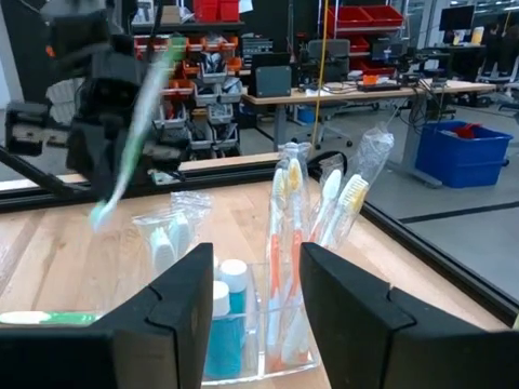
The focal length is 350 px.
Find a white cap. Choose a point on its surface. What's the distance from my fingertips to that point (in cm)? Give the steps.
Where the fingertips would meet: pixel (257, 255), depth ≈ 10.9 cm
White cap: pixel (234, 268), depth ≈ 30.5 cm
Ahead = object depth - fingertip depth = 30.5 - 10.9 = 19.6 cm
Right of the fingertips ≈ -0.1 cm
Down from the fingertips ≈ 4.5 cm
Distance = sqrt(ahead^2 + right^2 + down^2) = sqrt(19.6^2 + (-0.1)^2 + 4.5^2) = 20.1 cm
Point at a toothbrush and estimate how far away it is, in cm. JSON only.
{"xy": [135, 135], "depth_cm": 35.2}
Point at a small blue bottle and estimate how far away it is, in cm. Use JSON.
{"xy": [224, 351], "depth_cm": 29.5}
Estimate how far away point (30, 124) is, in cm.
33.0
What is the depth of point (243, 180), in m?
0.73
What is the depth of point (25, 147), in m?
0.34
